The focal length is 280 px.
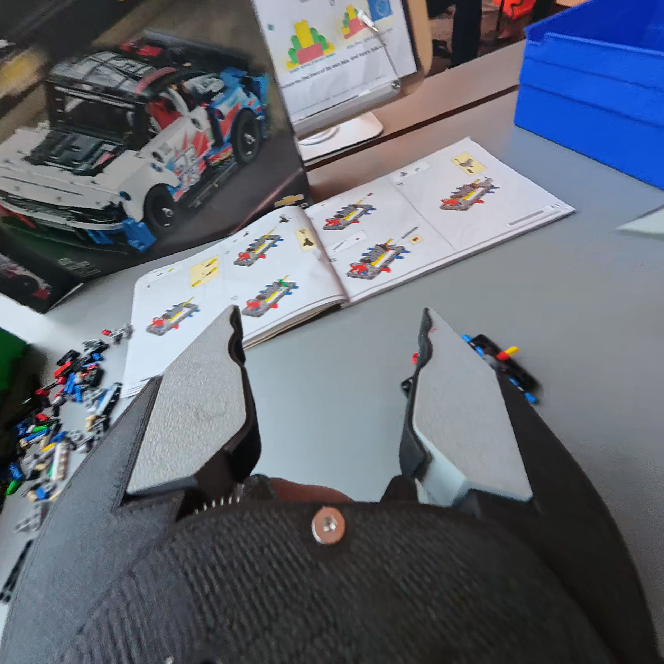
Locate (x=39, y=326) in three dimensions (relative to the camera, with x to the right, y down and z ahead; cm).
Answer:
(-41.7, -0.8, 39.7)

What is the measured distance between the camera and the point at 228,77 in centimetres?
27.9

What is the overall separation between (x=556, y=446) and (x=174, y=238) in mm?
470

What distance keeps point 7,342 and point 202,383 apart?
46.2 cm

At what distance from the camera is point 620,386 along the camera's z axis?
0.207 metres

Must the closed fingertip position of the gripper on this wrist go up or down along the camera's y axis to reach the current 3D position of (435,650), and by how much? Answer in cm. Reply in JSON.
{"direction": "down", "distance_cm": 5.8}

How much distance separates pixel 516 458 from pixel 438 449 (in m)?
0.018

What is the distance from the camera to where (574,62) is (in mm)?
304

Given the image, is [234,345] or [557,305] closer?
[234,345]

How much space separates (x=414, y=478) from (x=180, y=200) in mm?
421

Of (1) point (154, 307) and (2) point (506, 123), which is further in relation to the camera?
(2) point (506, 123)

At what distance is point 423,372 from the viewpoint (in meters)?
0.089

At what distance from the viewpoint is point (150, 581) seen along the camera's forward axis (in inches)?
1.71

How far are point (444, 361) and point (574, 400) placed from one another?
0.617 feet

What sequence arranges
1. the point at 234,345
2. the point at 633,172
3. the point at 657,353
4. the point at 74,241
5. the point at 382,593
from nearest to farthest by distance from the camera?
the point at 382,593 → the point at 234,345 → the point at 657,353 → the point at 633,172 → the point at 74,241

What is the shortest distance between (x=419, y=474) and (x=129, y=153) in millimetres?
422

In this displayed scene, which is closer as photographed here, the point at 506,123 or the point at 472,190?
the point at 472,190

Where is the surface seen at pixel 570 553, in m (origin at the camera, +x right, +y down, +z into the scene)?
(0.043, 0.040, 0.050)

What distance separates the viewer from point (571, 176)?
33.1 cm

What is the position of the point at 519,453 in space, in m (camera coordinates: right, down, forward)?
(0.044, 0.029, 0.066)

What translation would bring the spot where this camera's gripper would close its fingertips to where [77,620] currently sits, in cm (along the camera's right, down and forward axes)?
(-3.8, 5.9, -11.0)

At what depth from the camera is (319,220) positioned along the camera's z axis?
1.252 feet

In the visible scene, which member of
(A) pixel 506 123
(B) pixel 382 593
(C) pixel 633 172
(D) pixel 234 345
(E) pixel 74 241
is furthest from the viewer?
(A) pixel 506 123

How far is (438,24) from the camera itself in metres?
2.290

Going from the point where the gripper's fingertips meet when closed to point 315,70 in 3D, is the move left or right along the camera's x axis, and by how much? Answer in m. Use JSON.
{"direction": "left", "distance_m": 0.023}

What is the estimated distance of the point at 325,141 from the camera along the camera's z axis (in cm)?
50.3

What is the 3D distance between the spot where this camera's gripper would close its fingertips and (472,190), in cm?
31.0
